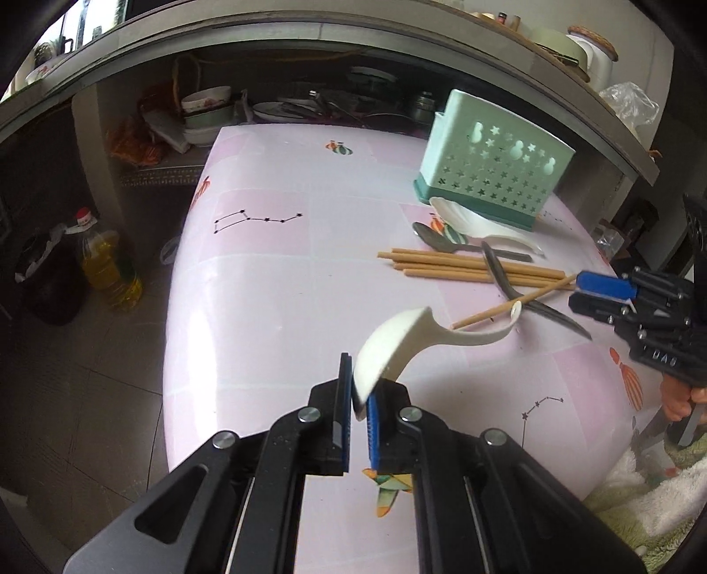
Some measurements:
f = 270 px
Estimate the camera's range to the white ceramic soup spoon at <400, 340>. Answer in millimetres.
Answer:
About 108 mm
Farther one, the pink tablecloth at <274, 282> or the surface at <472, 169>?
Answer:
The surface at <472, 169>
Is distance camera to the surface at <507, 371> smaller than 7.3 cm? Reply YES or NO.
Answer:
NO
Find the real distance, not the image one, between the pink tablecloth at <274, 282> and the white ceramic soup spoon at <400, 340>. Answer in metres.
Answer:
About 0.107 m
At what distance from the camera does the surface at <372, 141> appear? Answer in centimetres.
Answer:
About 40.8 cm
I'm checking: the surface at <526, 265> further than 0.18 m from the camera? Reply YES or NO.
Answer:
YES
